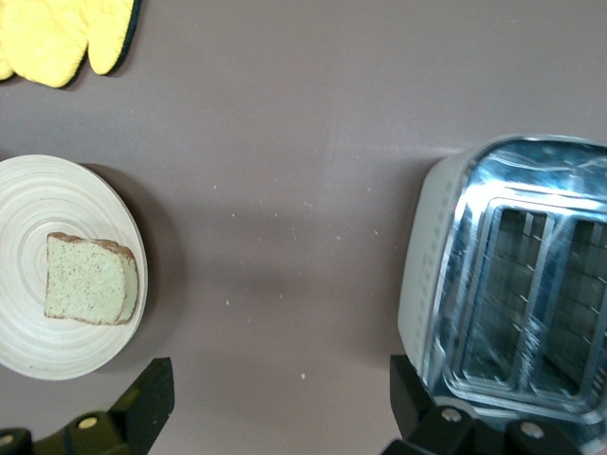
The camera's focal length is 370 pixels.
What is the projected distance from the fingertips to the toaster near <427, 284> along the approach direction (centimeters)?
14.9 cm

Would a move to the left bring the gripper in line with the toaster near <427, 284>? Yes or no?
No

